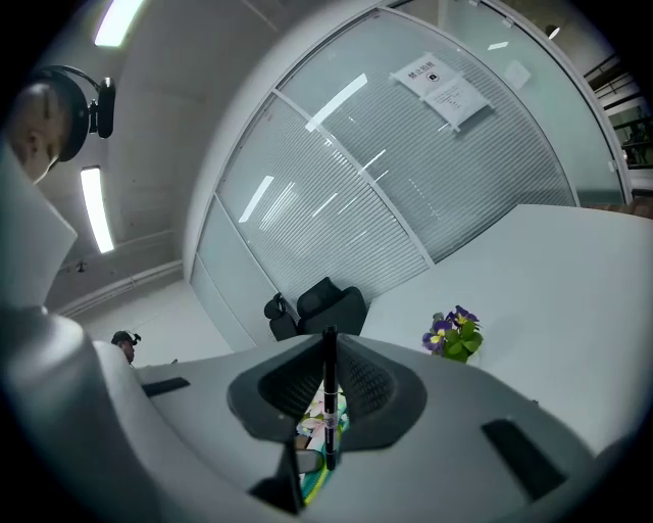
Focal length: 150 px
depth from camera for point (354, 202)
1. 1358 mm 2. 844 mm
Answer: 2. 844 mm
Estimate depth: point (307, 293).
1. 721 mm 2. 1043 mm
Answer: 2. 1043 mm
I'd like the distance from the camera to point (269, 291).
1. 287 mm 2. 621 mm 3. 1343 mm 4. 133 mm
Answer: 3. 1343 mm
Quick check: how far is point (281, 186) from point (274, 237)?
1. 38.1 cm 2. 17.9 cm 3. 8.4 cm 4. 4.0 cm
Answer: 1. 38.1 cm
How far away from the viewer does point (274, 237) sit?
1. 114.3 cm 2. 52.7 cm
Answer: 1. 114.3 cm
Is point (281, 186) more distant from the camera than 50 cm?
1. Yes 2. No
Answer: 1. Yes
